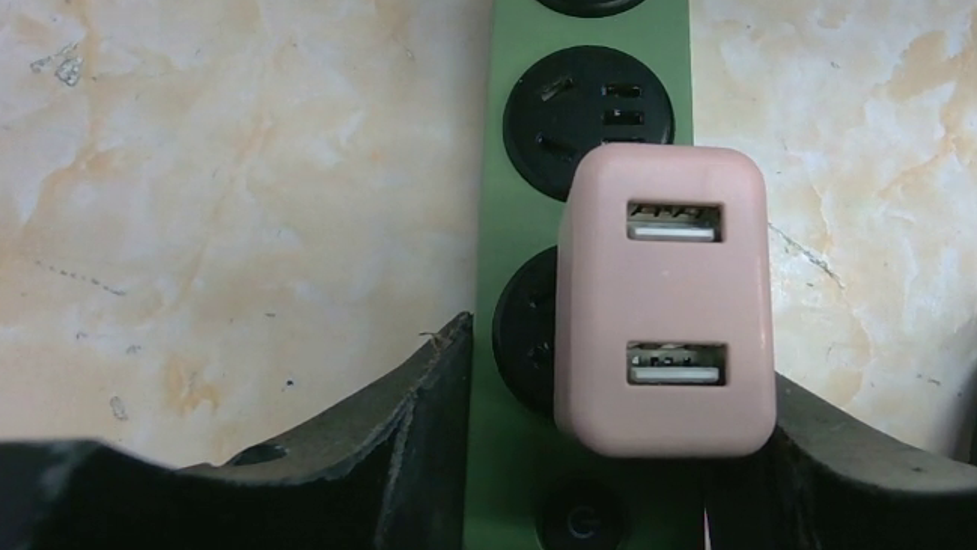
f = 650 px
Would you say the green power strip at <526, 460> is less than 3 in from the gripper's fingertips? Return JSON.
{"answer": true}
